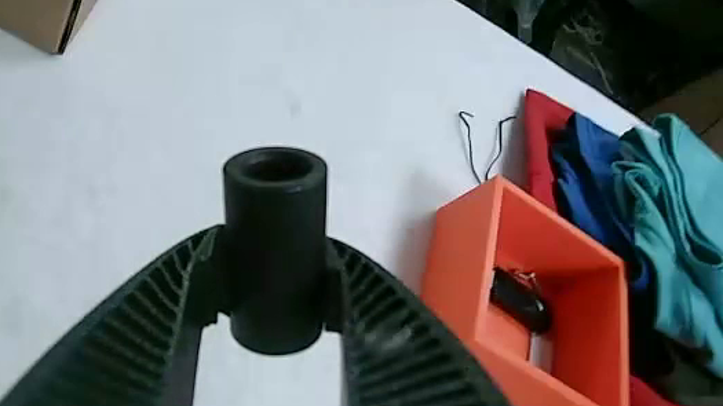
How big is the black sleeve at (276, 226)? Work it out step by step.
Actual size ≈ 4.4 cm
Endpoints: (276, 147), (276, 354)
Size in the image = 354 - 147 = 207 px
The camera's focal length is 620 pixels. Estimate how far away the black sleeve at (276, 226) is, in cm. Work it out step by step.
Distance from the camera = focal length · actual size / size in the image = 620 · 4.4 / 207 = 13.2 cm
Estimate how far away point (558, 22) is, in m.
1.74
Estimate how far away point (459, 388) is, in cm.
8.8
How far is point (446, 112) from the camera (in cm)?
43.2
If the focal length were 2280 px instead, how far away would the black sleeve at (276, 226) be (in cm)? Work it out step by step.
Distance from the camera = focal length · actual size / size in the image = 2280 · 4.4 / 207 = 48.5 cm
